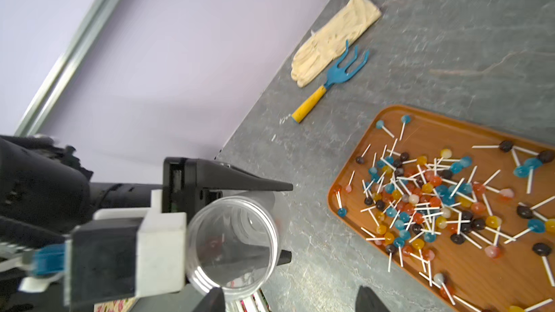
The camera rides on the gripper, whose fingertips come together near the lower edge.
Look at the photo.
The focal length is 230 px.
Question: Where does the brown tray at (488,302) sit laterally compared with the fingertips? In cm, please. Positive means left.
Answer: -23.8

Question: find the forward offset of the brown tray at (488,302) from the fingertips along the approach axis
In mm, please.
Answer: 118

